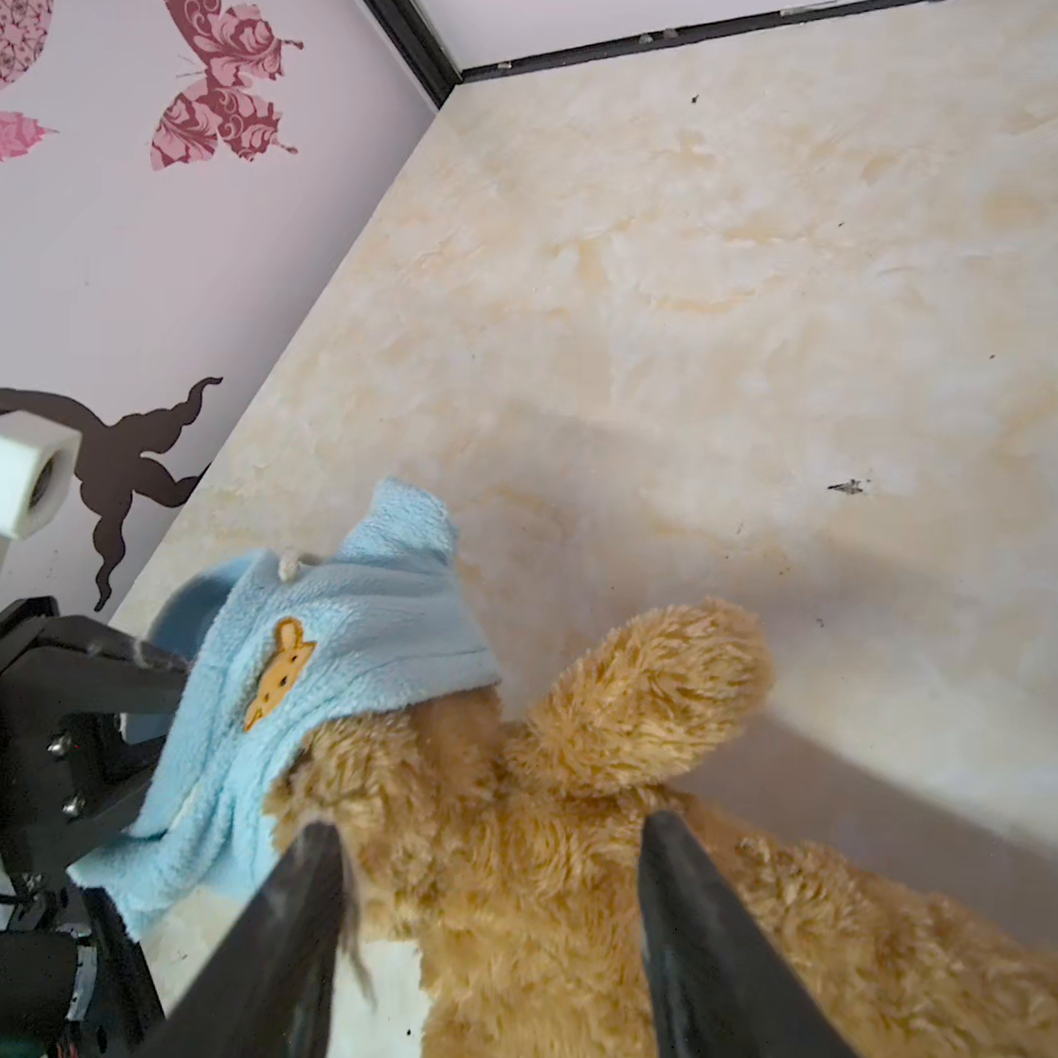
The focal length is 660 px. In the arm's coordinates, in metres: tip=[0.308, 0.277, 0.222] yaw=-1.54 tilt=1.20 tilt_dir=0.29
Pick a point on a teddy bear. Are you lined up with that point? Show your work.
Teddy bear: pixel (490, 815)
Going straight down, the gripper lands at: (805, 944)
Error right in the picture ≈ -0.060 m
Error up in the picture ≈ 0.028 m
Picture right, in the arm's axes = (cos(yaw), sin(yaw)) = (cos(-1.54), sin(-1.54)) = (0.031, -1.000)
Picture up, in the arm's axes = (-sin(yaw), cos(yaw)) = (1.000, 0.031)
Move = error right · picture right + error up · picture up = -0.060 · (0.031, -1.000) + 0.028 · (1.000, 0.031) = (0.026, 0.061) m
Target = tip + move = (0.308, 0.277) + (0.026, 0.061) = (0.334, 0.338) m
Length of the move = √(0.026² + 0.061²) = 0.066 m
Lined up (within 0.02 m)? 0.066 ≥ 0.02, so no
